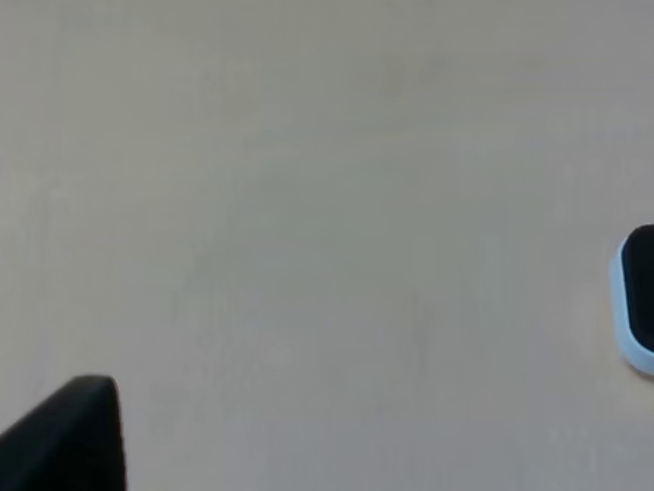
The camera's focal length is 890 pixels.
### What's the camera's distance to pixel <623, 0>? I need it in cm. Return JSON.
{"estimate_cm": 46.4}

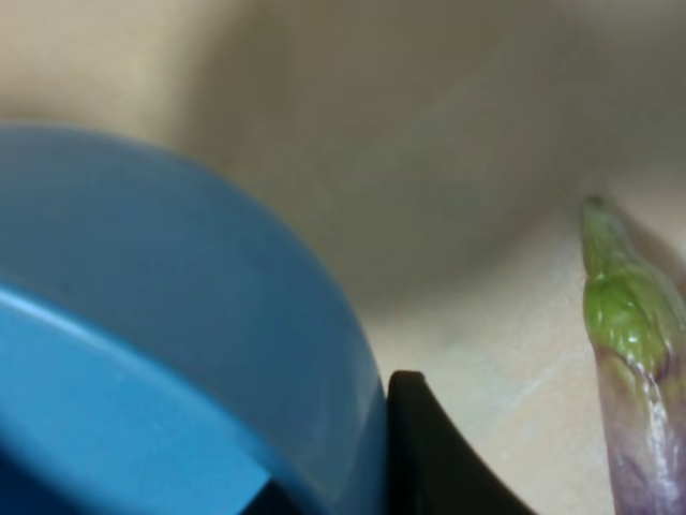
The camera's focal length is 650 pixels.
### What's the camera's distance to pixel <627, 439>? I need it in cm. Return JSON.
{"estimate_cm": 17.9}

